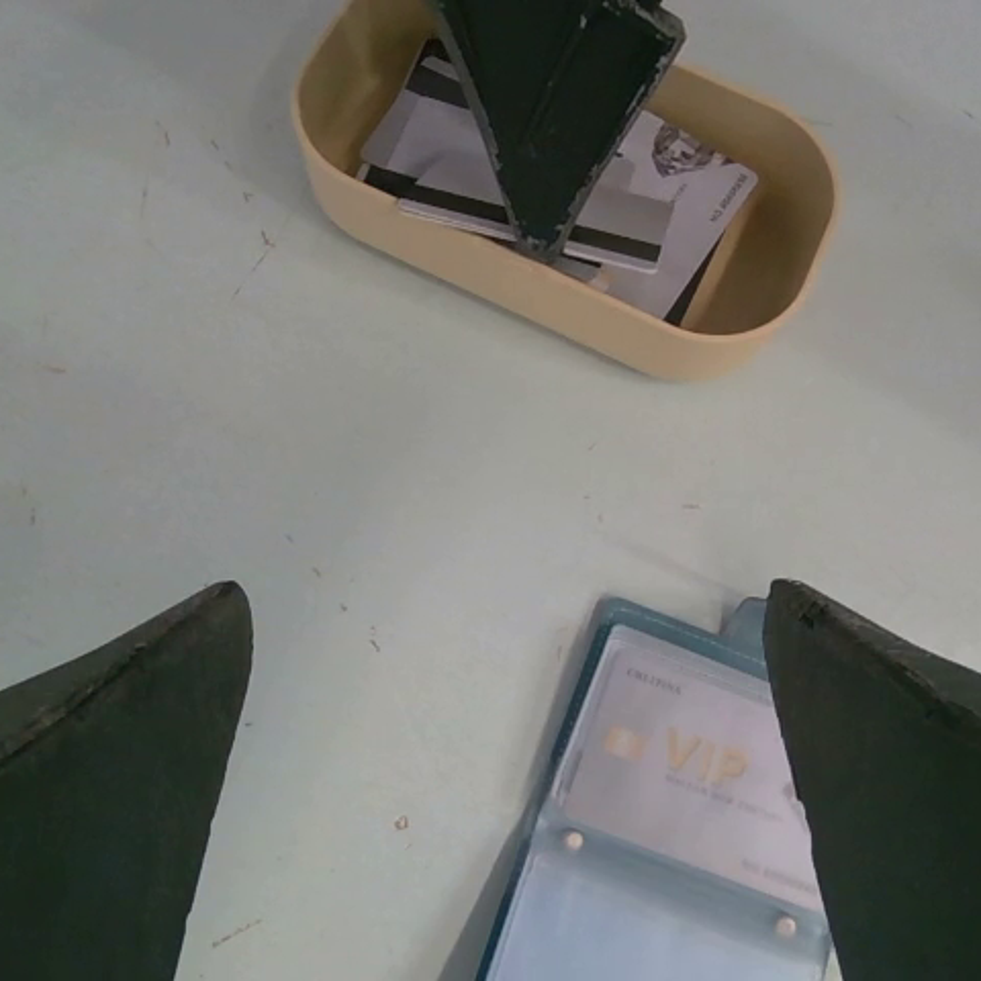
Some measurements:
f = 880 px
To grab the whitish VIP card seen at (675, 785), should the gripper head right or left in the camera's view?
Right
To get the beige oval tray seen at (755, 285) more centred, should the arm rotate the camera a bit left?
No
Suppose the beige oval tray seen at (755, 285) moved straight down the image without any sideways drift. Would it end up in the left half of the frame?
No
